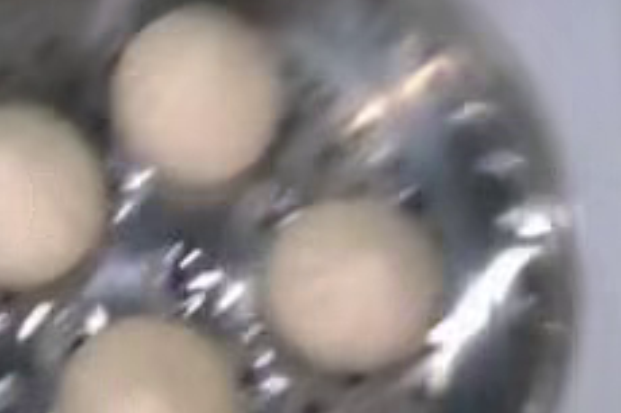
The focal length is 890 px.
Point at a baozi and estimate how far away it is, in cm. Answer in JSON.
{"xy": [195, 93], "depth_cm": 37.4}
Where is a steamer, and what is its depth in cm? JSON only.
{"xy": [498, 398], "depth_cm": 35.3}
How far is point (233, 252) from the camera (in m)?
0.40
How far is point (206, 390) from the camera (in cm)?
33.0
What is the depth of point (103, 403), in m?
0.32
